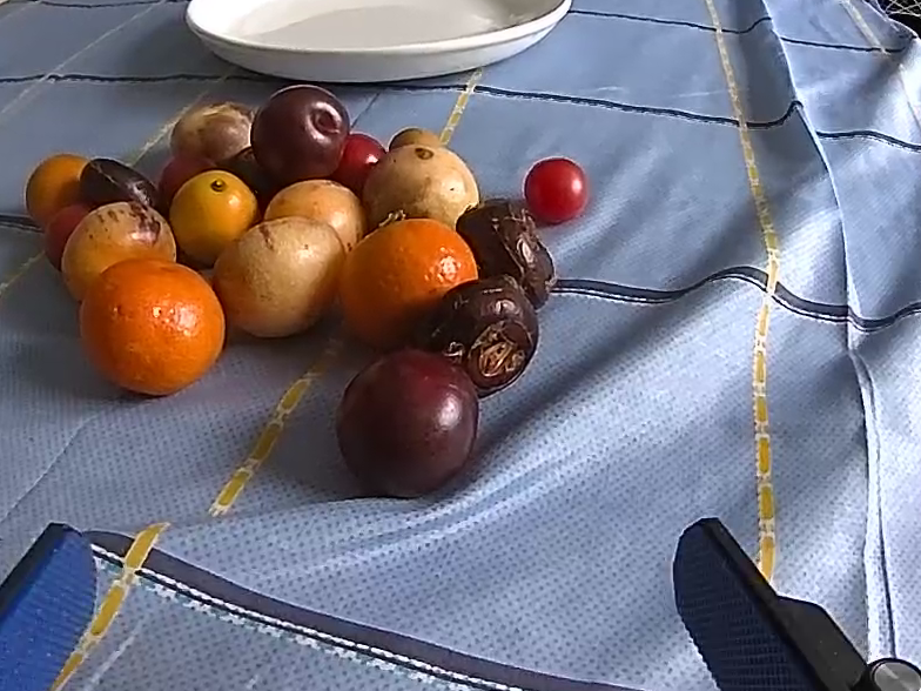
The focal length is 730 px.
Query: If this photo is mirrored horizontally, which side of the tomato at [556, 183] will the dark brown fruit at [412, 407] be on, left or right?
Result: Right.
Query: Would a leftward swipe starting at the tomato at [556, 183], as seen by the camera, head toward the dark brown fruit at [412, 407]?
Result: Yes.
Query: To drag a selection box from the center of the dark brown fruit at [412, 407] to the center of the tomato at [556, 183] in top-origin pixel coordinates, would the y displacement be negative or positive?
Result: Negative.
